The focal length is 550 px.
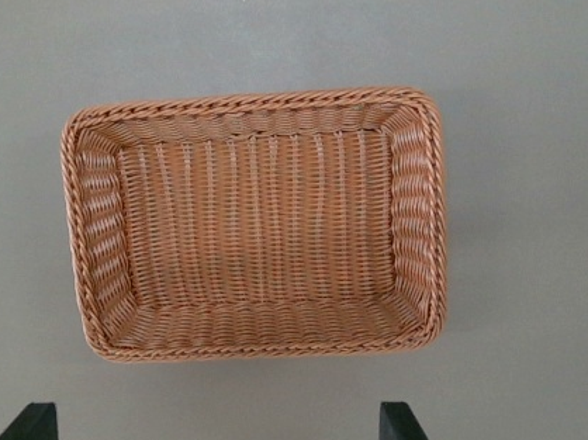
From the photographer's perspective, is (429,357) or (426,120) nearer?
(426,120)

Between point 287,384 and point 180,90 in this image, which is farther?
point 287,384

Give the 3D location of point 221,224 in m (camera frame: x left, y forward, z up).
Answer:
(0.074, 0.553, -0.004)

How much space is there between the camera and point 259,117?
1.641 ft

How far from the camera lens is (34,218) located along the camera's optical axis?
21.20 inches

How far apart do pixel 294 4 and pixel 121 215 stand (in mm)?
270

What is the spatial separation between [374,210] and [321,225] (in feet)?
0.183

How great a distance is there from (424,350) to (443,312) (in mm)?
79

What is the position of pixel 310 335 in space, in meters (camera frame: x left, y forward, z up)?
(-0.014, 0.522, -0.109)

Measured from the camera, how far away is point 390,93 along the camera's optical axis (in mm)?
483

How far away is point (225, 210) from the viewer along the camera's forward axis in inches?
21.68

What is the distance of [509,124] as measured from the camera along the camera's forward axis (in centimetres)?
54.7

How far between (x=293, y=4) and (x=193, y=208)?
0.222 metres

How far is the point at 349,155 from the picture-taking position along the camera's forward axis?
546 mm

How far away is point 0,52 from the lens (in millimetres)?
514

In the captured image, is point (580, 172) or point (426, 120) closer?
point (426, 120)

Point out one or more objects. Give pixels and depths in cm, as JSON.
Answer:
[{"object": "brown basket", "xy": [82, 231], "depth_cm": 48.7}]

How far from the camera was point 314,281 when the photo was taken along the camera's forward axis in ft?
1.851
